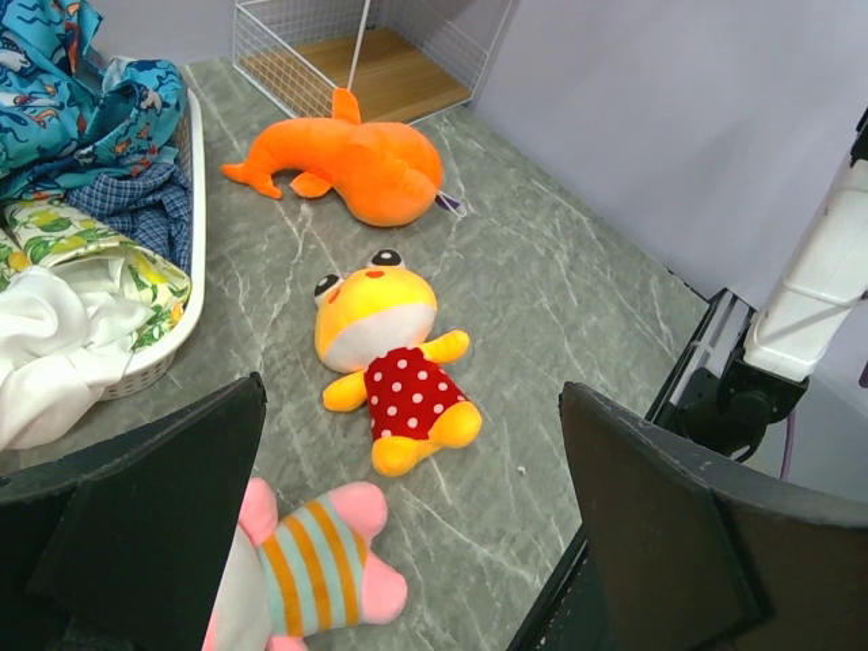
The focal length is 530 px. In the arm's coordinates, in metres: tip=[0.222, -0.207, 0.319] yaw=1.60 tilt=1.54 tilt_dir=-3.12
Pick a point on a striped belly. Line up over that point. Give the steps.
Striped belly: at (312, 556)
Spot straight below the gripper: (302, 579)
Gap right in the image: about 0.004 m
Gap up in the image: about 0.014 m
Image right, in the arm's axes = (cos(yaw), sin(yaw)) = (cos(1.60), sin(1.60)) = (-0.029, 1.000)
Image up, in the arm's axes = (-sin(yaw), cos(yaw)) = (-1.000, -0.029)
Move = gap right * image right + gap up * image up = 0.004 * (-0.029, 1.000) + 0.014 * (-1.000, -0.029) = (-0.014, 0.004) m
Target = tip + move = (0.222, -0.207) + (-0.014, 0.004) = (0.208, -0.203) m
Length of the move = sqrt((-0.014)^2 + 0.004^2) = 0.015 m
Lined up before the move (within 0.02 m)? 0.015 < 0.02, so yes
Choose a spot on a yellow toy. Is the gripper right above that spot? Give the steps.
Yellow toy: at (375, 315)
Spot straight below the gripper: (302, 579)
Gap right in the image: about 0.026 m
Gap up in the image: about 0.204 m
Image right, in the arm's axes = (cos(yaw), sin(yaw)) = (cos(1.60), sin(1.60)) = (-0.029, 1.000)
Image up, in the arm's axes = (-sin(yaw), cos(yaw)) = (-1.000, -0.029)
Move = gap right * image right + gap up * image up = 0.026 * (-0.029, 1.000) + 0.204 * (-1.000, -0.029) = (-0.205, 0.020) m
Target = tip + move = (0.222, -0.207) + (-0.205, 0.020) = (0.017, -0.187) m
Length of the move = sqrt((-0.205)^2 + 0.020^2) = 0.206 m
Lined up (within 0.02 m)? 0.206 >= 0.02, so no
